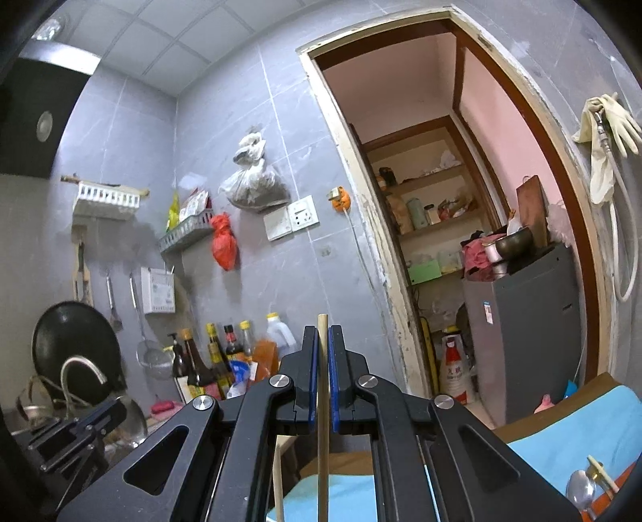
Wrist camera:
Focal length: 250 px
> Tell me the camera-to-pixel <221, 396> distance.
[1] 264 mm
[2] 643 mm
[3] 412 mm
2
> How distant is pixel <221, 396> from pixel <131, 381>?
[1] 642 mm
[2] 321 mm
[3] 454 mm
2
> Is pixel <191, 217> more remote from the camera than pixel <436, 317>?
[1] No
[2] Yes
1
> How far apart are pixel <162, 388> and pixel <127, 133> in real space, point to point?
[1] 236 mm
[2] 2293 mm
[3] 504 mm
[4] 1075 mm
4
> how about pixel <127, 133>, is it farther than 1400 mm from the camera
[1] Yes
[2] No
2
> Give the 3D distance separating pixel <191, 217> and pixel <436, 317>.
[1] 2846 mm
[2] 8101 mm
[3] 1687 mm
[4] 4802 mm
3
